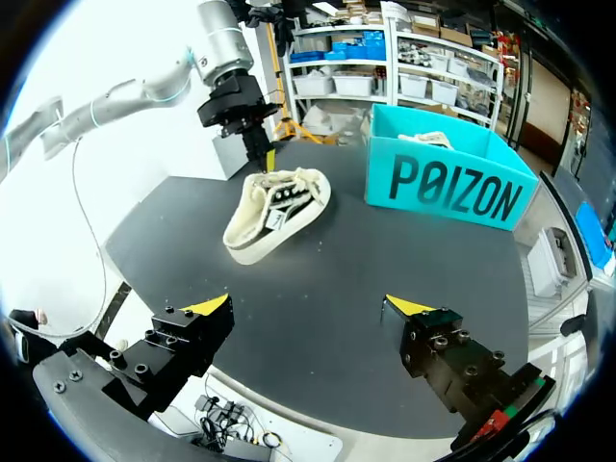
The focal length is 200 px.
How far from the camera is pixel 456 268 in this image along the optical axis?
29.0 cm

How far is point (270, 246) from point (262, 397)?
253 mm

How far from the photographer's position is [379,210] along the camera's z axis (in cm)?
40.8

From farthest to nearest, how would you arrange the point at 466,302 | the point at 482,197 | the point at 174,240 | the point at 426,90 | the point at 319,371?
the point at 426,90 > the point at 174,240 > the point at 482,197 > the point at 466,302 > the point at 319,371

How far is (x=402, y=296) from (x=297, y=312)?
0.530 ft

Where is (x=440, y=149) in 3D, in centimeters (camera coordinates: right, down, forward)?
(22.7, -13.7, 27.9)

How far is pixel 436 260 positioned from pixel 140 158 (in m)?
1.601

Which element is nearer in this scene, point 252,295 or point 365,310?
point 365,310

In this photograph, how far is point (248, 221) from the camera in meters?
0.368

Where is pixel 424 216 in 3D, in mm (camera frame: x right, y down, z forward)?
(245, -28, 381)

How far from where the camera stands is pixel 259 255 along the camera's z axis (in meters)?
0.351

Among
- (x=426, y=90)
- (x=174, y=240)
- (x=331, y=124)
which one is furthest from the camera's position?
(x=331, y=124)

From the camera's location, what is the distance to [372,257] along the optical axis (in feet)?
1.097

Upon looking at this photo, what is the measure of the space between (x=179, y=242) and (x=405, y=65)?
2.241m

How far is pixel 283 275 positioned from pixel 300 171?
0.196 metres

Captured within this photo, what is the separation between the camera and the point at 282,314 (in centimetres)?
28.5

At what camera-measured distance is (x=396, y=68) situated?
1401mm

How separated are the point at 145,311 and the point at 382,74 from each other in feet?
8.537

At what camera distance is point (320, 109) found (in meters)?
2.249

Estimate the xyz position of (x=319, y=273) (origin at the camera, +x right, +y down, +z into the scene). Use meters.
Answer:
(0.016, 0.072, 0.326)

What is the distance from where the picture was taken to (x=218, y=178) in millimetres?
580

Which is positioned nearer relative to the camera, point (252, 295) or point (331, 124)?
point (252, 295)

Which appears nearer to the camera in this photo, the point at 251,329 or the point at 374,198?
the point at 251,329
